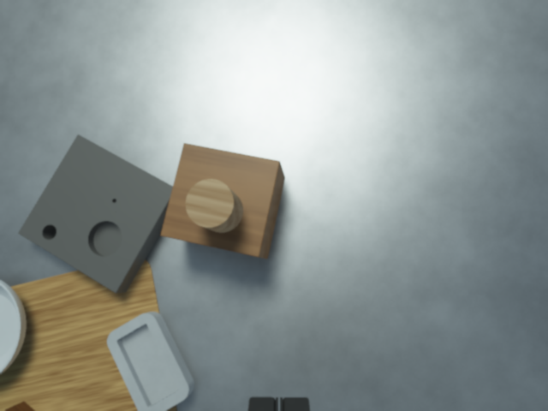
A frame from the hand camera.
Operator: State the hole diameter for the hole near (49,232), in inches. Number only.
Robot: 0.6
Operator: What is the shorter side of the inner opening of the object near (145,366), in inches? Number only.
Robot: 1.2
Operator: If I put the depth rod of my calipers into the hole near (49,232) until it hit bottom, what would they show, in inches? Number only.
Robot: 0.7
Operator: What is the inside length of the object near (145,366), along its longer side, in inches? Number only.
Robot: 2.5
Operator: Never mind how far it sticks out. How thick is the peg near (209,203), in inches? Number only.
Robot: 1.4
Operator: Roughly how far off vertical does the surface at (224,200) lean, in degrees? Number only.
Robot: 90
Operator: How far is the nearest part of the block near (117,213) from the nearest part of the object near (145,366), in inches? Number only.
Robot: 1.1
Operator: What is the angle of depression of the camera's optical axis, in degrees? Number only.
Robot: 80
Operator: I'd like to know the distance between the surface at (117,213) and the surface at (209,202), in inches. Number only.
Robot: 5.2
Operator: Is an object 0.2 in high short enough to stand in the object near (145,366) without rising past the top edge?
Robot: Yep
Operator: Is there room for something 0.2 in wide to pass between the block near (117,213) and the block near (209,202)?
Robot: Yep
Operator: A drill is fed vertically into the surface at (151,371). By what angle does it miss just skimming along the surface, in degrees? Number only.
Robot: 90
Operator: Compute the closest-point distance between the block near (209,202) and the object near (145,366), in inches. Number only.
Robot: 2.8
